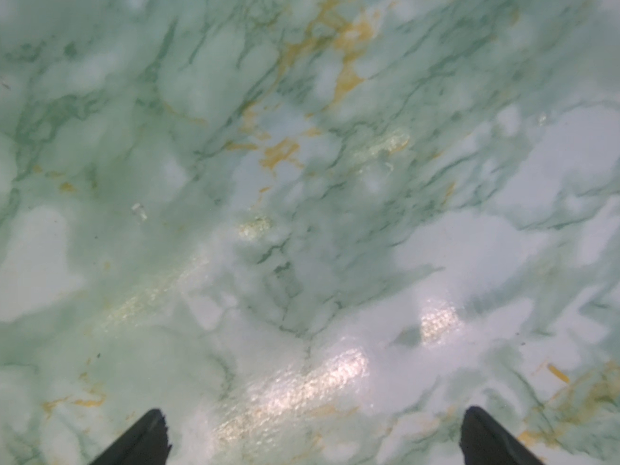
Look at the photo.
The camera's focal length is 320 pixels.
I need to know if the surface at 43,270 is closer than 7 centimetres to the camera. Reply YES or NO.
NO

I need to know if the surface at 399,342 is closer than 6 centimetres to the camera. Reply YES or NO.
NO

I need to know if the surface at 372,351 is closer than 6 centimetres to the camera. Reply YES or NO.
NO

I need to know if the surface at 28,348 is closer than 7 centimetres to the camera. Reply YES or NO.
NO

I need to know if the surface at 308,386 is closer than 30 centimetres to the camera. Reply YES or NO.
YES

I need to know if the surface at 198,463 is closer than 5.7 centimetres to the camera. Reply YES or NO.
NO

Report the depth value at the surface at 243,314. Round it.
12 centimetres

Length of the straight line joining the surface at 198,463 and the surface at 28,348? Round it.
8 centimetres

